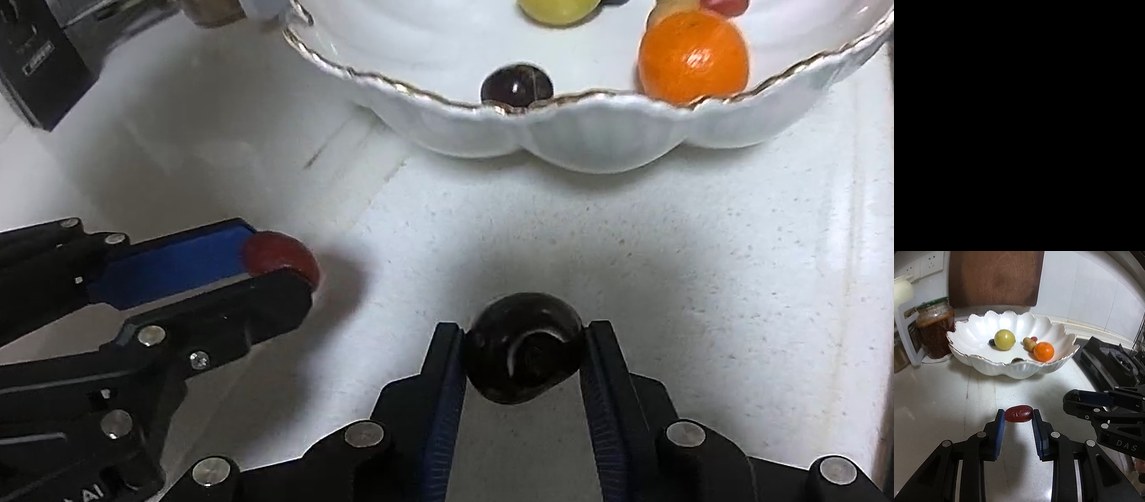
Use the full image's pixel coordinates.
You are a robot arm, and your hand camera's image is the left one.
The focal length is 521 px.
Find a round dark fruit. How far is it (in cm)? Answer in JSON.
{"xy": [524, 357], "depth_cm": 11.1}
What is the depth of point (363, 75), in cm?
14.4
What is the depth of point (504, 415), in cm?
14.6
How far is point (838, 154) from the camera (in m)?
0.187
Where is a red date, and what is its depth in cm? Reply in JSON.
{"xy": [280, 260], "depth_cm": 13.8}
